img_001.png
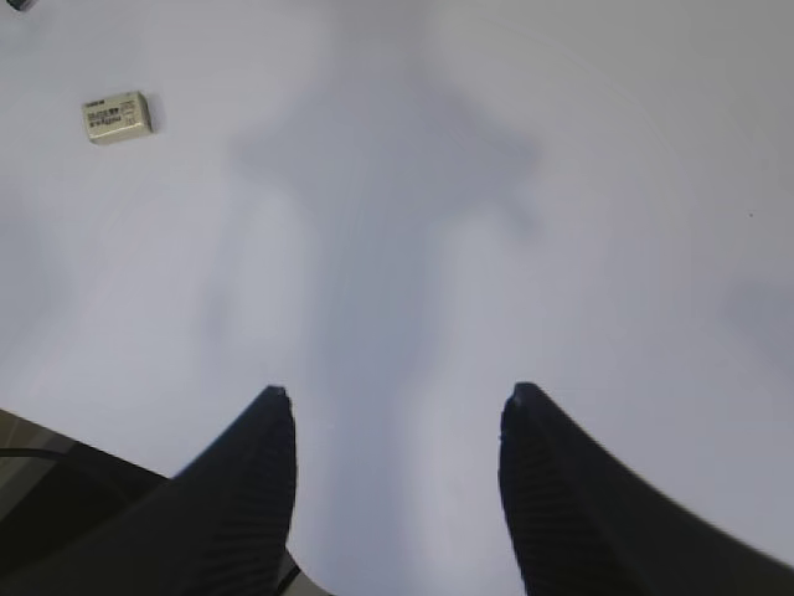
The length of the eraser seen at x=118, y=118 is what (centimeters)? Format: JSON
{"answer_cm": 3.7}
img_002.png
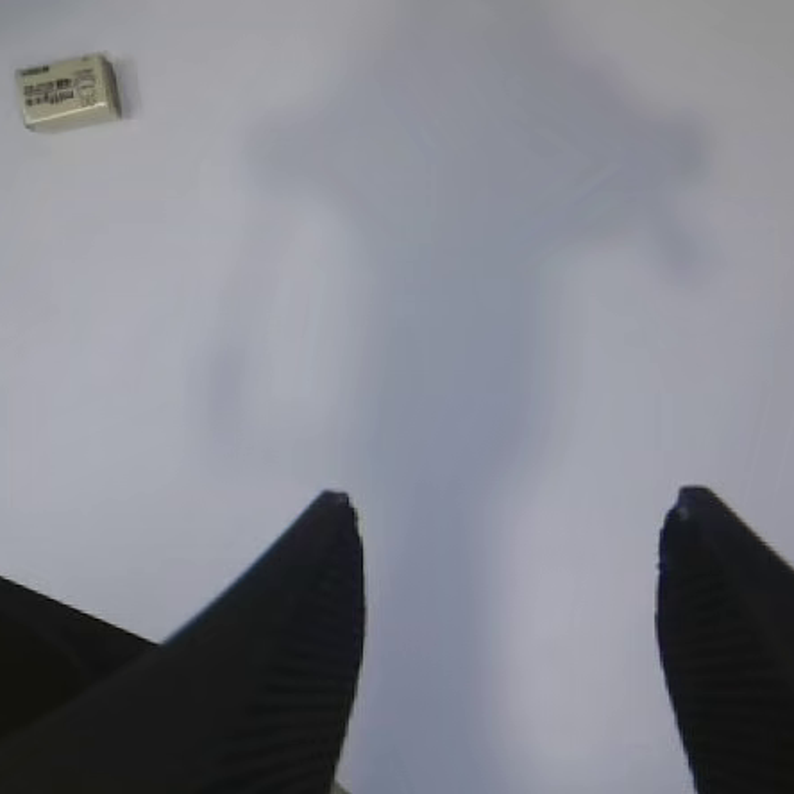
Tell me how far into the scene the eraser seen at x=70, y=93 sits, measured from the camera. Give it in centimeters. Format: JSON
{"answer_cm": 32.7}
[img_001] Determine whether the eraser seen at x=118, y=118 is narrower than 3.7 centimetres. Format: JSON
{"answer": true}
